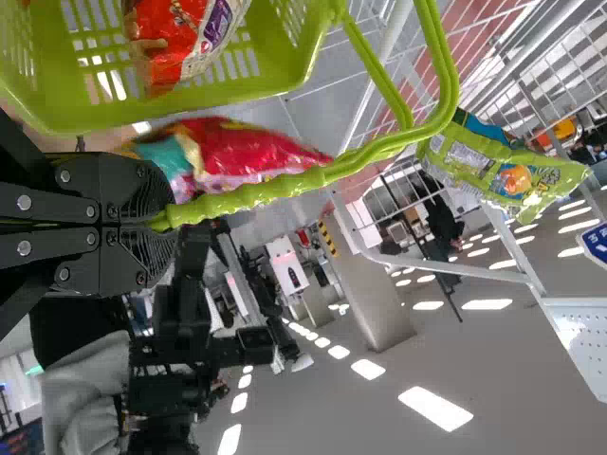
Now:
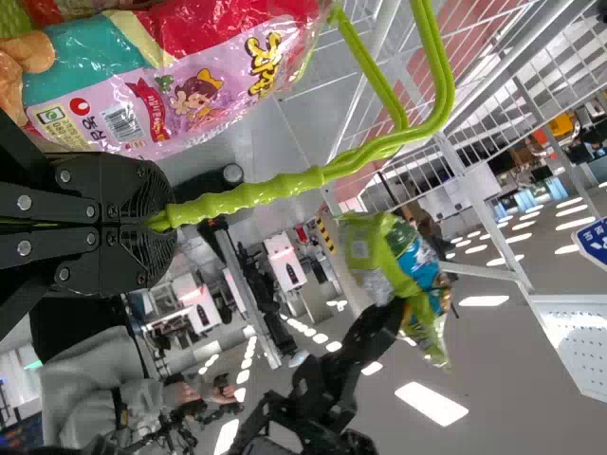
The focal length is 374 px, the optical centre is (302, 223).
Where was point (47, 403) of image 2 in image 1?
[48, 411]
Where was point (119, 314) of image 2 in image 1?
[120, 318]
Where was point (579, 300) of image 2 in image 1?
[594, 304]
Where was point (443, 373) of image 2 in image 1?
[447, 377]
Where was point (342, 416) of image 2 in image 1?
moved
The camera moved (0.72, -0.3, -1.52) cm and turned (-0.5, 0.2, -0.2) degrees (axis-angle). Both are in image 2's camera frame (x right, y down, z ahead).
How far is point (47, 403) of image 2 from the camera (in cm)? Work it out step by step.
Same point in image 1: (48, 411)
Lens distortion: small
With the camera's turn undone = (48, 411) rotated by (0.5, -0.2, 0.2) degrees = (47, 406)
Disparity in y = 406 - 403 = 3 px, too small to triangulate
Estimated depth ≈ 128.6 cm
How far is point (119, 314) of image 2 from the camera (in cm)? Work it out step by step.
Same point in image 1: (120, 318)
Lens distortion: small
With the camera's turn undone = (120, 318) rotated by (0.5, -0.2, 0.2) degrees = (118, 314)
Disparity in x = 118 - 119 = -1 px, too small to triangulate
Estimated depth ≈ 143.4 cm
